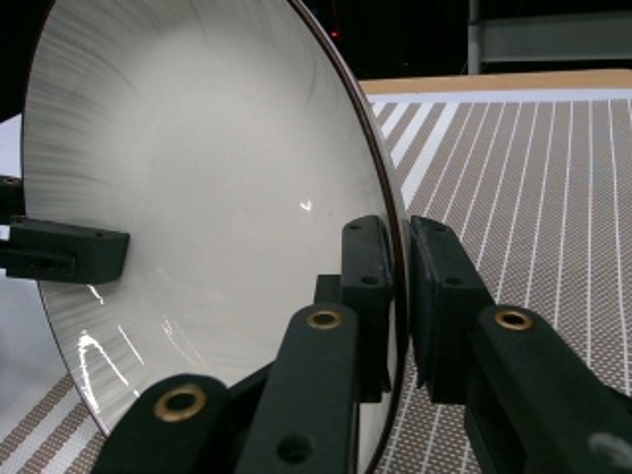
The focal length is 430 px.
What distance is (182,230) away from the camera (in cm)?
18.1

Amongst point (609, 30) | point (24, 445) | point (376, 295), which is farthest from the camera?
point (609, 30)

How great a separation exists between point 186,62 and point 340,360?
5.03 inches

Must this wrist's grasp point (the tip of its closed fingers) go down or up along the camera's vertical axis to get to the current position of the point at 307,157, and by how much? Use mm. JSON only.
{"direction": "up", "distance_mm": 31}

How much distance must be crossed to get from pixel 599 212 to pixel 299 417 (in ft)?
0.762

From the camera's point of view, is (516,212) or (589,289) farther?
(516,212)

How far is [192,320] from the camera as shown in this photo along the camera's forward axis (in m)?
0.181

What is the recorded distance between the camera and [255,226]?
0.525 feet

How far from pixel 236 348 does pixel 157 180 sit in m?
0.076

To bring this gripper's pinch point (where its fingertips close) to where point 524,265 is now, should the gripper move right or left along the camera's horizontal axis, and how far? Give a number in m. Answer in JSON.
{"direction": "right", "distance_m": 0.084}

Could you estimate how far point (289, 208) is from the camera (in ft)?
0.477

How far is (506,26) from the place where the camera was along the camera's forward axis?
140.1cm

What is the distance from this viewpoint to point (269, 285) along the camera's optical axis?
0.522ft

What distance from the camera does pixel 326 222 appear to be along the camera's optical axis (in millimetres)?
133

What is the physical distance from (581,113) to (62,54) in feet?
1.046

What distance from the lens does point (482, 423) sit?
0.068 meters

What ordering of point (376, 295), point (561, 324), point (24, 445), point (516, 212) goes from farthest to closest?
point (516, 212)
point (24, 445)
point (561, 324)
point (376, 295)

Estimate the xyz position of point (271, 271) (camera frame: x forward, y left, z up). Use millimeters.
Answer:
(158, 16, -12)

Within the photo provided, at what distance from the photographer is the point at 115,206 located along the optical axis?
193mm

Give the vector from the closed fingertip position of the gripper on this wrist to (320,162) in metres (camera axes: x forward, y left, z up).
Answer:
(0.017, 0.018, 0.029)

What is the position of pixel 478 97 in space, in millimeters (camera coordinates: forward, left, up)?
(355, -139, 119)

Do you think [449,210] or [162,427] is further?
[449,210]

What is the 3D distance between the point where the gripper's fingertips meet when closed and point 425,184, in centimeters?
17.8

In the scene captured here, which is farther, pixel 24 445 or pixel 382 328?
pixel 24 445

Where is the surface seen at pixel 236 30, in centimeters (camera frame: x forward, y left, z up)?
(12.7, 2.3, 6.0)

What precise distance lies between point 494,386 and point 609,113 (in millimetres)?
316
